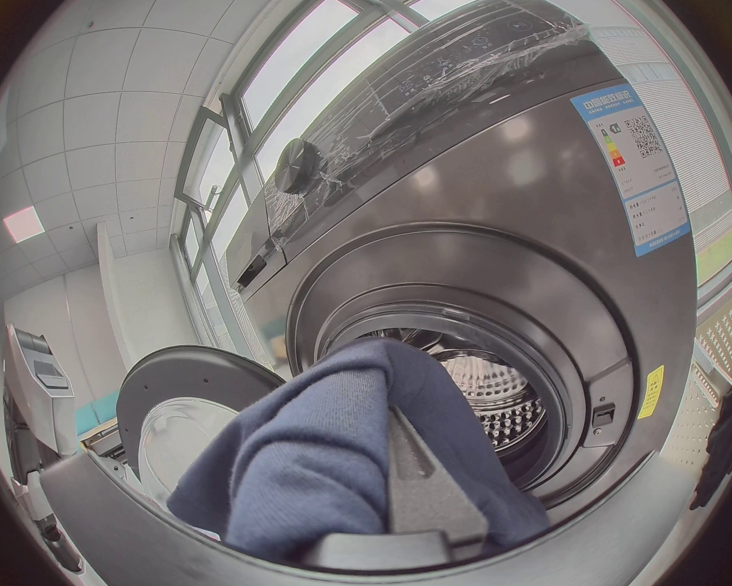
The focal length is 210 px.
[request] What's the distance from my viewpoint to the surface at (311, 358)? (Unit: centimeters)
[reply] 31.5 centimeters
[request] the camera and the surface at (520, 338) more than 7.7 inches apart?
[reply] no
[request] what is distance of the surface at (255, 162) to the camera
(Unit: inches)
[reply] 56.7 inches
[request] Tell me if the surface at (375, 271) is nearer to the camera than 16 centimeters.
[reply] no
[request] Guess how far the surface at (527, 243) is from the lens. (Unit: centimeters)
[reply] 11.9 centimeters
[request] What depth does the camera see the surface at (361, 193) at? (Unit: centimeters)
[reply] 17.2 centimeters
